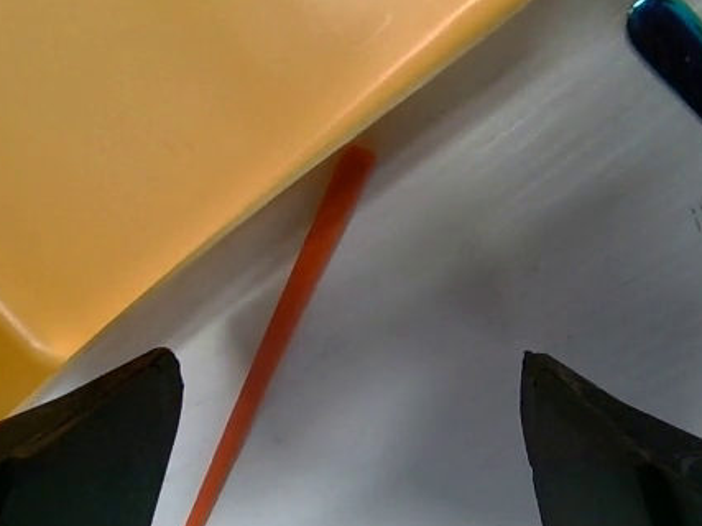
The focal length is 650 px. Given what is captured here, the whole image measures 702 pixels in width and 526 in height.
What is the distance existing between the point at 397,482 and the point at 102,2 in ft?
0.470

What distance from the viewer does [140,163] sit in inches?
6.41

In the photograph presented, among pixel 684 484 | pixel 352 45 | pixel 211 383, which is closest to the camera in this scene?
pixel 684 484

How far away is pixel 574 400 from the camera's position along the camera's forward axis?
0.351 ft

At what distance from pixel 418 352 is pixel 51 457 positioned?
0.309 feet

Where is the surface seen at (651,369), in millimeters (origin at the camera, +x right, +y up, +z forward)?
(71, -25, 149)

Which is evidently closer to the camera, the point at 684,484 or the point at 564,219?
the point at 684,484

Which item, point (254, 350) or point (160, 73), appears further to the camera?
point (254, 350)

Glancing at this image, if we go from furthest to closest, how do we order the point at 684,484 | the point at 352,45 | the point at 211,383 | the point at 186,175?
the point at 211,383 → the point at 186,175 → the point at 352,45 → the point at 684,484

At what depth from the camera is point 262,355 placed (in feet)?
0.577

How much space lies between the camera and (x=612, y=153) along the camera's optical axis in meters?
0.134

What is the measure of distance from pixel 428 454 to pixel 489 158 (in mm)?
82

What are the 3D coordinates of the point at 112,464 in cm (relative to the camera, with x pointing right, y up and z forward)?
(-4.1, -3.5, 11.1)

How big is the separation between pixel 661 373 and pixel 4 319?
0.589ft

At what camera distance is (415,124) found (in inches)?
5.62

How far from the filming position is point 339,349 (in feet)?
0.555

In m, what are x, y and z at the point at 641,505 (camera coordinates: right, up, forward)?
(0.037, -0.030, 0.078)

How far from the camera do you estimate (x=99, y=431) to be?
0.106 metres

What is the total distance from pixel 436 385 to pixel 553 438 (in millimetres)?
50

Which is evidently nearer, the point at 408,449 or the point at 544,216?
the point at 544,216

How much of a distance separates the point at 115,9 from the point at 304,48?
0.150 feet

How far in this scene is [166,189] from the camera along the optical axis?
0.537ft

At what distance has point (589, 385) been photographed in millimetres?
116
